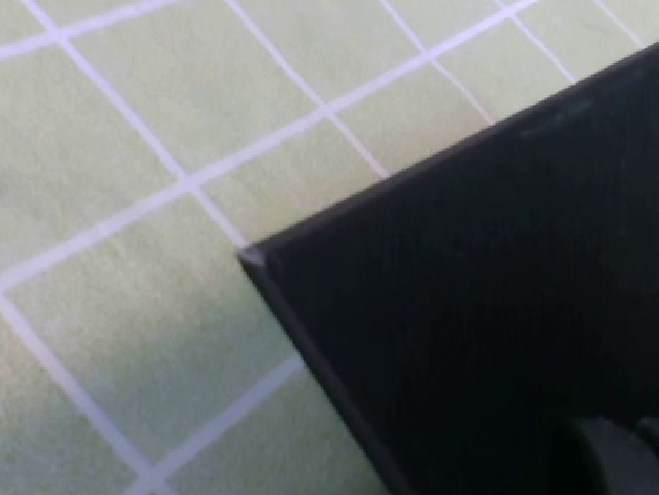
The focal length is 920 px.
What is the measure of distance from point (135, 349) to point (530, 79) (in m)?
0.156

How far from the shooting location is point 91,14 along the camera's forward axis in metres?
0.188

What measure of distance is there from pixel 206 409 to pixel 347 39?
0.372 ft

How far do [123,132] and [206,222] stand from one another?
2.3 cm

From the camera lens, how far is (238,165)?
18.7 centimetres

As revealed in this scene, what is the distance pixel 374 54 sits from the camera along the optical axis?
9.13 inches

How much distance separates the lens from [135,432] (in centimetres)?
14.2

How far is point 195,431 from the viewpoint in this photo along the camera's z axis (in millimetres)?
147

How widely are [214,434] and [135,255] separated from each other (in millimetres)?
35

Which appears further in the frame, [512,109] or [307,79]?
[512,109]

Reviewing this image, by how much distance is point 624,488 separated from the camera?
0.099 m

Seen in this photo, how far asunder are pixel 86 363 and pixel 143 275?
0.070ft

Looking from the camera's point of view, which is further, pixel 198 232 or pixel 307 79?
pixel 307 79

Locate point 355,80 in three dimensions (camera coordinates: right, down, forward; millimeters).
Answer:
(6, -39, 222)

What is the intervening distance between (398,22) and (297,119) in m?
0.057

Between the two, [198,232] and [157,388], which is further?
[198,232]

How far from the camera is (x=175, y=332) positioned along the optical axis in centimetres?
15.7

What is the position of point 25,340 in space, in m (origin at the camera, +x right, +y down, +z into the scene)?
(-0.047, 0.014, 0.141)

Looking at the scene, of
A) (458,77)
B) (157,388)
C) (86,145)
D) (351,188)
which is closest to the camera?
(157,388)

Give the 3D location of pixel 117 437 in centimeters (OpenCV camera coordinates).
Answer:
(-3.3, 2.9, 14.0)

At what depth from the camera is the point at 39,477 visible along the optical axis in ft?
0.428

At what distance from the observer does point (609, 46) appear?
30.0 centimetres

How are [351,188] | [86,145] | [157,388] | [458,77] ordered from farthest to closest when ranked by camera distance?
[458,77], [351,188], [86,145], [157,388]
